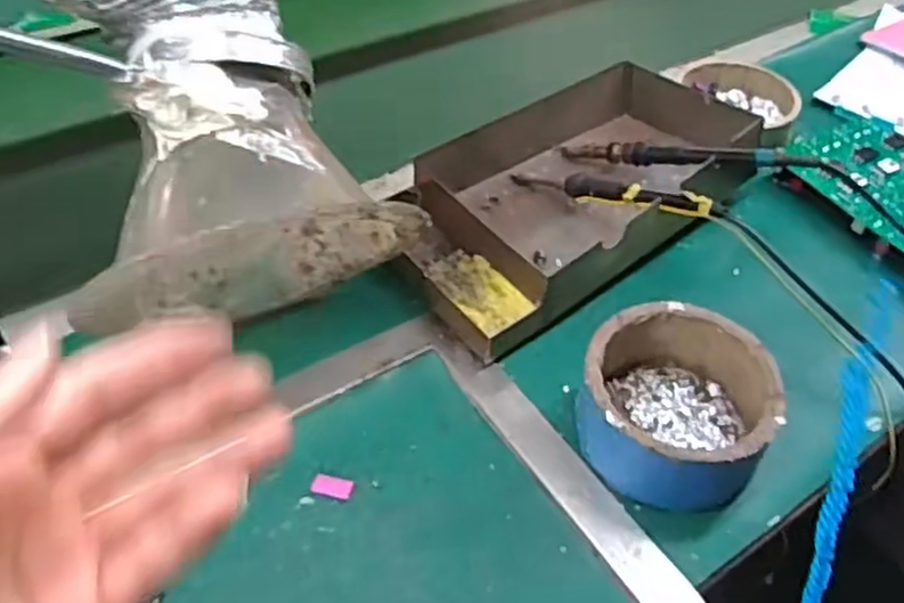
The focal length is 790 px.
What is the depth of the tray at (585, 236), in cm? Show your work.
Edges: (440, 321), (751, 114)
True size ≈ 31.5 cm
Apparent size = √((751 − 440)² + (321 − 114)²) = 374 px
Depth = focal length × true size / apparent size = 790 × 31.5 / 374 = 66.5 cm
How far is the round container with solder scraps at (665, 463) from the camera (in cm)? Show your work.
Edges: (575, 407), (787, 407)
True size ≈ 13.8 cm
Apparent size = 787 − 575 = 212 px
Depth = focal length × true size / apparent size = 790 × 13.8 / 212 = 51.4 cm
